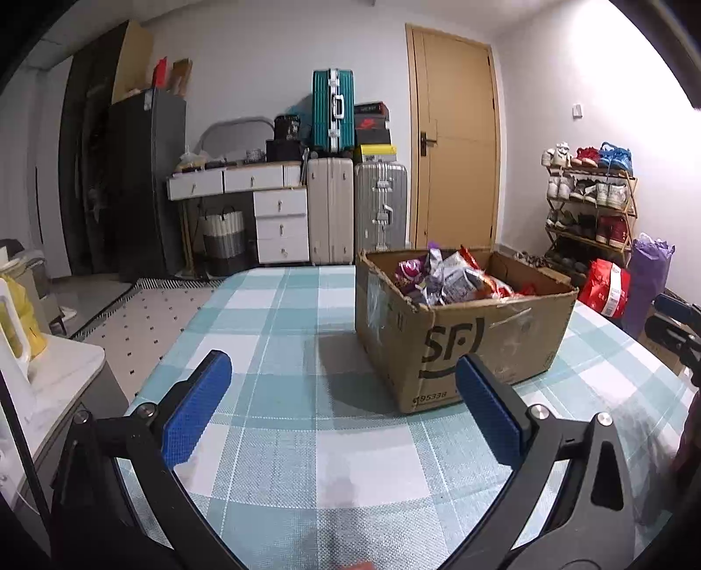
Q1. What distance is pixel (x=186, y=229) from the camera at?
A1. 2.17 metres

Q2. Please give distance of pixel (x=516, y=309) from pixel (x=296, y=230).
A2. 2.05 metres

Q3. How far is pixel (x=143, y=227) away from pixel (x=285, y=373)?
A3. 2.20 metres

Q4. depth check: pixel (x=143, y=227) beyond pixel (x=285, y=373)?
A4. yes

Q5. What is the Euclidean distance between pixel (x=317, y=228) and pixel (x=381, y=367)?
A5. 1.95 metres

